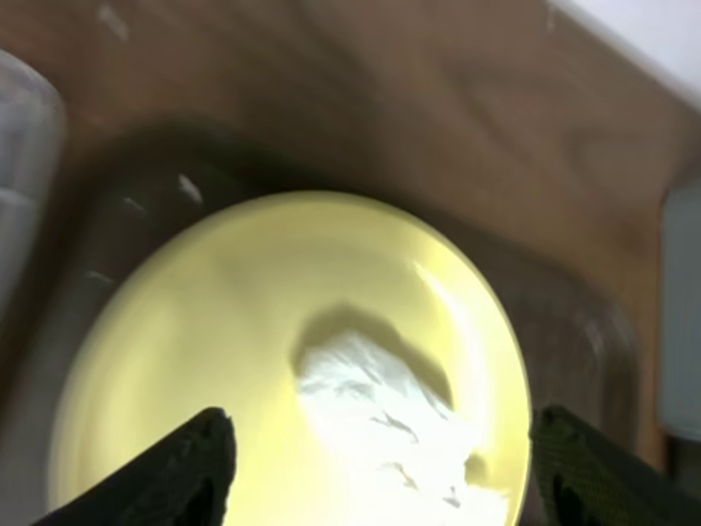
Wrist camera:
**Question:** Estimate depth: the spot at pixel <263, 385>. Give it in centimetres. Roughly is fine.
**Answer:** About 19 cm.

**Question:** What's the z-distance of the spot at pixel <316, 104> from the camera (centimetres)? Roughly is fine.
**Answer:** About 22 cm.

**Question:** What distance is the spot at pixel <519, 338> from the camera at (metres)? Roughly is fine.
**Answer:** About 0.24 m.

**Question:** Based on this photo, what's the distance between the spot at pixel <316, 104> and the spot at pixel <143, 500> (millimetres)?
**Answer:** About 189 mm.

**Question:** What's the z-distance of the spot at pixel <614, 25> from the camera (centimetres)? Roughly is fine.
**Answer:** About 32 cm.

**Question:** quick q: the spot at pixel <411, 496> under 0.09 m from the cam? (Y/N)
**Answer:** N.

